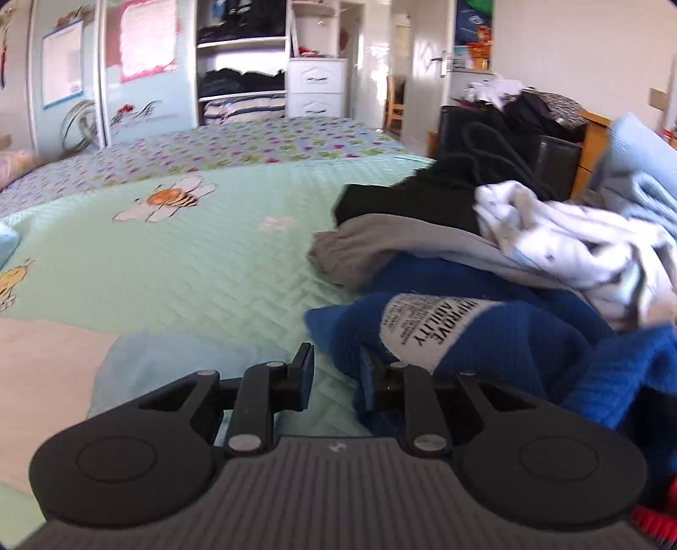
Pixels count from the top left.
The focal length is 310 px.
If I'm looking through this camera, how far away is the pale blue cuff at pixel (x=191, y=360) in cm? Return JSON.
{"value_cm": 18.5}
Need to know if pixel (x=166, y=85) is further from the camera than pixel (x=180, y=222). Return JSON.
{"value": true}
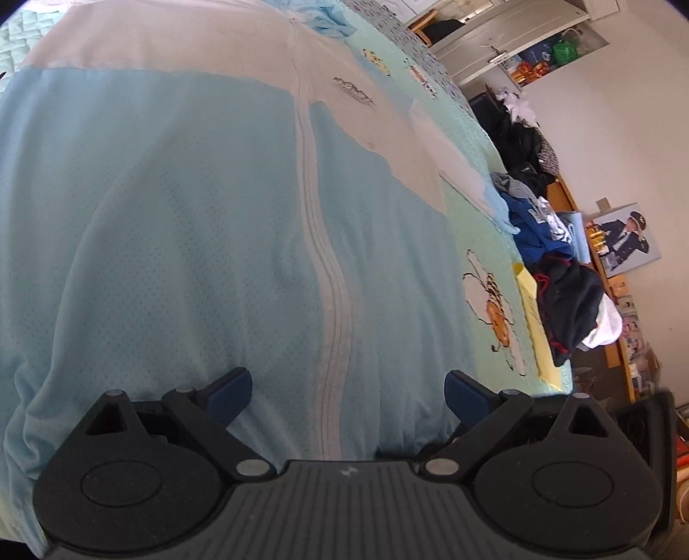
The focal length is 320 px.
If I'm looking through this camera, how far away is the yellow sheet at pixel (x=534, y=310) in cm? Return JSON.
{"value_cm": 61.1}
Need to know if pixel (x=370, y=380) is further from the camera than pixel (x=194, y=473). Return JSON.
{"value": true}
